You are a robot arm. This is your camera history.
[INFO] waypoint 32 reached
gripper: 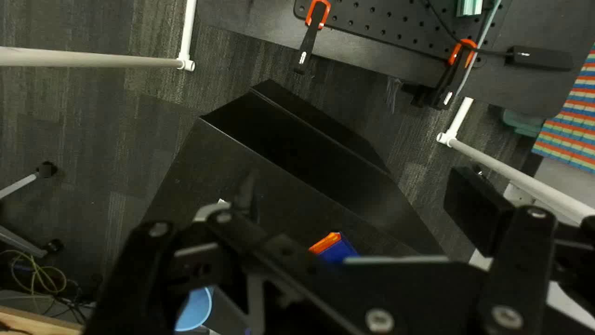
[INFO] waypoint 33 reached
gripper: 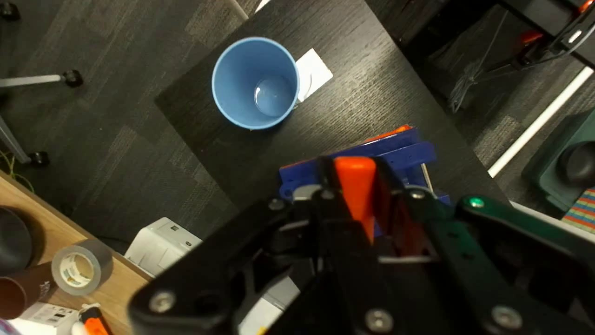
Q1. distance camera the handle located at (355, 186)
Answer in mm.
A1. About 158 mm.

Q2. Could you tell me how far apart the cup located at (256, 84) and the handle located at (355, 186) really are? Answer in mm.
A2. About 358 mm.

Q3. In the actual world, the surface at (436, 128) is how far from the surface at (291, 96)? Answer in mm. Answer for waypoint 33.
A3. About 214 mm.

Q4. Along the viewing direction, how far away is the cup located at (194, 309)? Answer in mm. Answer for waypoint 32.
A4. About 466 mm.

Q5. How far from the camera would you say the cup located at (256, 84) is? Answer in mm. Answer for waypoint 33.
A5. About 481 mm.

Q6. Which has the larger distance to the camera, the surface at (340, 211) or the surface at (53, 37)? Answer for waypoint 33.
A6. The surface at (53, 37).

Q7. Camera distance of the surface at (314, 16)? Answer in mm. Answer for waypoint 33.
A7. About 496 mm.

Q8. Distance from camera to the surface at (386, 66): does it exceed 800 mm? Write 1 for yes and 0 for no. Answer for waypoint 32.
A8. 0

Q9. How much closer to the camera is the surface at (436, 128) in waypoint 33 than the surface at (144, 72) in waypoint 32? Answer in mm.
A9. 1036 mm.

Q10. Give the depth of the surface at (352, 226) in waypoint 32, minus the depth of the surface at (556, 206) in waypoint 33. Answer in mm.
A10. -799 mm.

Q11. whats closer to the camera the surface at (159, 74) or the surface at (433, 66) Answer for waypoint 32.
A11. The surface at (433, 66).

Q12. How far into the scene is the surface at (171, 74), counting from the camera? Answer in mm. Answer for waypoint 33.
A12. About 1620 mm.

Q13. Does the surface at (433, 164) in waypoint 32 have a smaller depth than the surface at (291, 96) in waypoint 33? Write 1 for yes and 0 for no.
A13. 0

